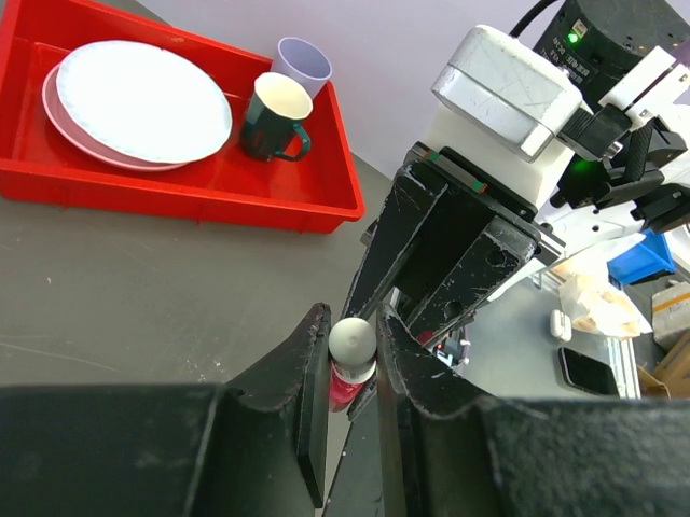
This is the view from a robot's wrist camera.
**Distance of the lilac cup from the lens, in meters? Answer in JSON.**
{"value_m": 0.653}

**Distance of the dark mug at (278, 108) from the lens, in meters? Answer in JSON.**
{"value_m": 0.569}

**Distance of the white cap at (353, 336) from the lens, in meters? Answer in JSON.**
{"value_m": 0.124}

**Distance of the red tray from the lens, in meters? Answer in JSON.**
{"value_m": 0.678}

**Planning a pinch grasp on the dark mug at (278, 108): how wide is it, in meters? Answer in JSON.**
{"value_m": 0.084}

